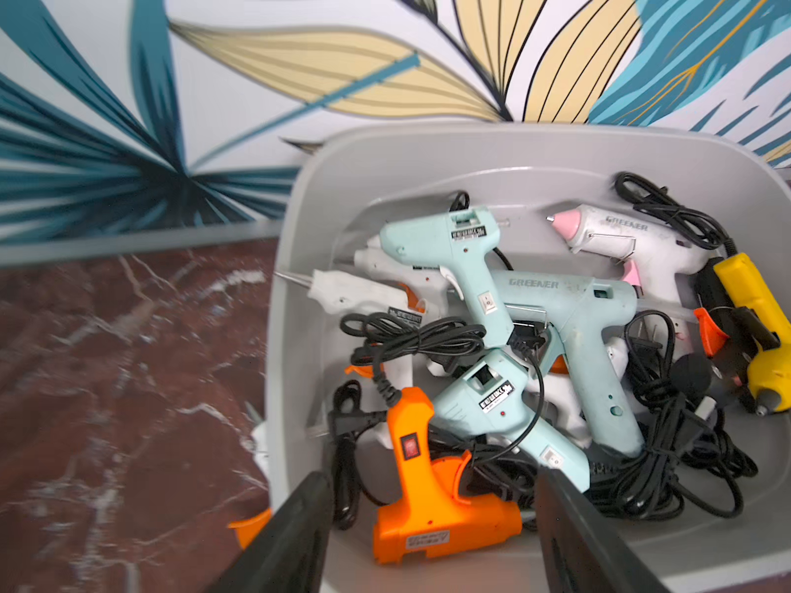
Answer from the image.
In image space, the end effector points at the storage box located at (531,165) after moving up.
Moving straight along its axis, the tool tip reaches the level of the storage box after 296 millimetres.
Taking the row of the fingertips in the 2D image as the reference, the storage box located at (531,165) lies above it.
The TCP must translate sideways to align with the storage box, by 101 millimetres to the right.
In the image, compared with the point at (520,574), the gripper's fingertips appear higher.
